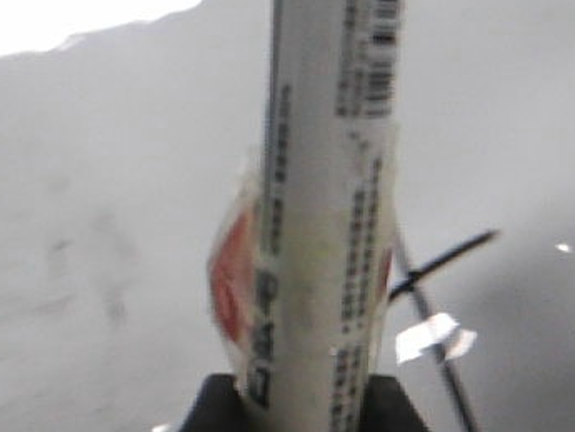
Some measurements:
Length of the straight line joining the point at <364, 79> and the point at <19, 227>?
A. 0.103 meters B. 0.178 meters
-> A
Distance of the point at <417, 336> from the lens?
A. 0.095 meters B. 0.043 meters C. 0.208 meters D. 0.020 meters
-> C
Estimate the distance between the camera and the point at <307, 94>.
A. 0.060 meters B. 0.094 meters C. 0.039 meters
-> B
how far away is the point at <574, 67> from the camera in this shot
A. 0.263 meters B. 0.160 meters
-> A
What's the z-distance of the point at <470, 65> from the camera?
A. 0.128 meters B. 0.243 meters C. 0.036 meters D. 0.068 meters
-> B
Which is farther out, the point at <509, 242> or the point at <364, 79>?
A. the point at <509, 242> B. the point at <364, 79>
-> A
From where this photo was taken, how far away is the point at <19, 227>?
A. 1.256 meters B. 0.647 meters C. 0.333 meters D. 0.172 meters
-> D
